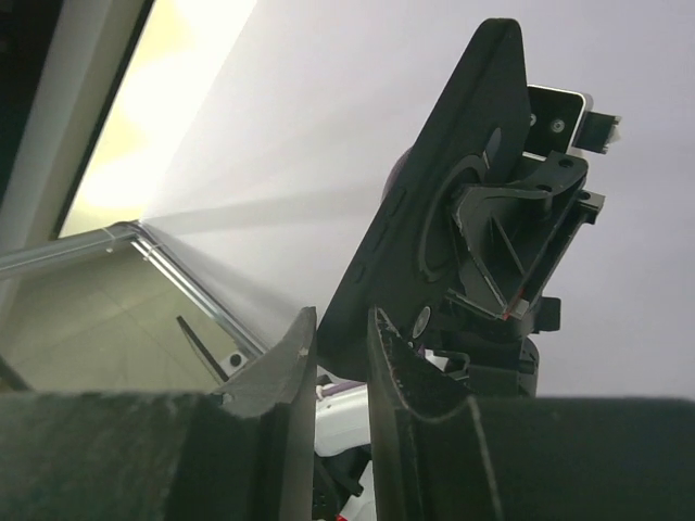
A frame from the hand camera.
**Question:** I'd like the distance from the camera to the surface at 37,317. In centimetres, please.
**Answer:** ~275.0 centimetres

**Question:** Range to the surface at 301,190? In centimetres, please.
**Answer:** ~73.8 centimetres

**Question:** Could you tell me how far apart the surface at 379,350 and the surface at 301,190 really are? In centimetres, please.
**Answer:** ~66.0 centimetres

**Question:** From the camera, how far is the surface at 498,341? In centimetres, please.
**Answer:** ~31.8 centimetres

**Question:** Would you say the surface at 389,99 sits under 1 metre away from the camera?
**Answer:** yep

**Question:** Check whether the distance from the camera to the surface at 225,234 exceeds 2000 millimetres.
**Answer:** nope

